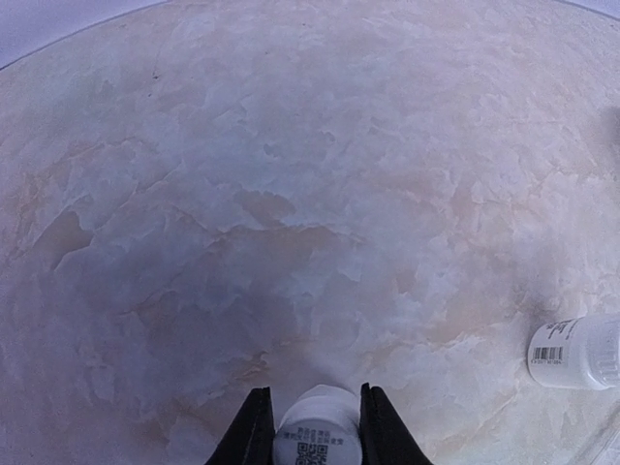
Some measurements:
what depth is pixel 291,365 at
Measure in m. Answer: I'd estimate 0.134 metres.
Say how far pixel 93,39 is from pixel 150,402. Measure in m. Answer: About 0.263 metres.
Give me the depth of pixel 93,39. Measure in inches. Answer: Maybe 8.0 inches.
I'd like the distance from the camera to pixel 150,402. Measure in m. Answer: 0.125 metres.
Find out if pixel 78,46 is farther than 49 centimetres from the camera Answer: No.
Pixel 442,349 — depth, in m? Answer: Estimated at 0.137 metres.
